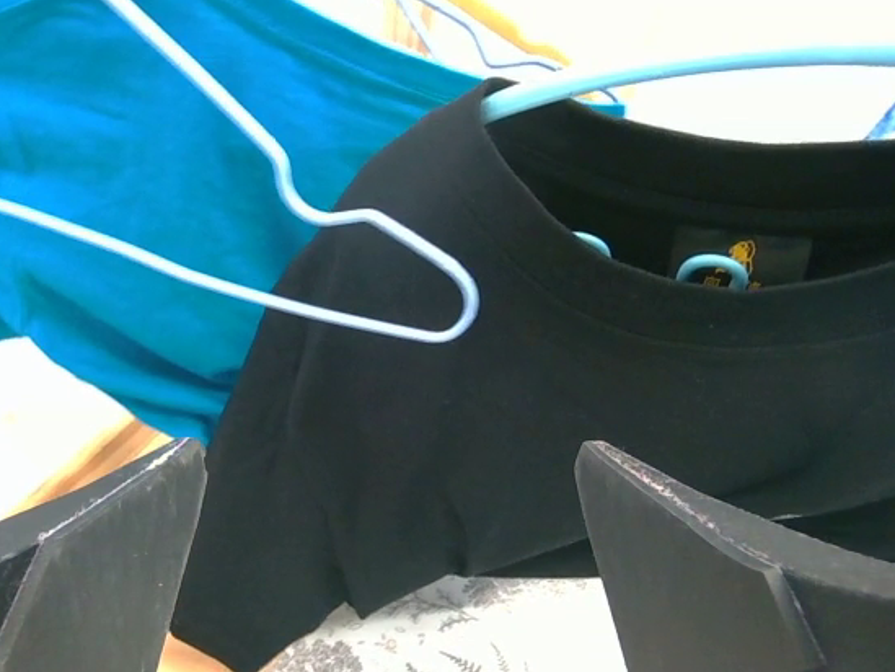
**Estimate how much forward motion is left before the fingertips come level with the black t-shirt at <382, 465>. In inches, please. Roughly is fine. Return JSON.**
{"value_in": 3}

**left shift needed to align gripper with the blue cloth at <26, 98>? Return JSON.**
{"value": true}

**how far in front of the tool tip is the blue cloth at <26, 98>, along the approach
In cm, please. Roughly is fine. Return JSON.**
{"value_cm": 22}

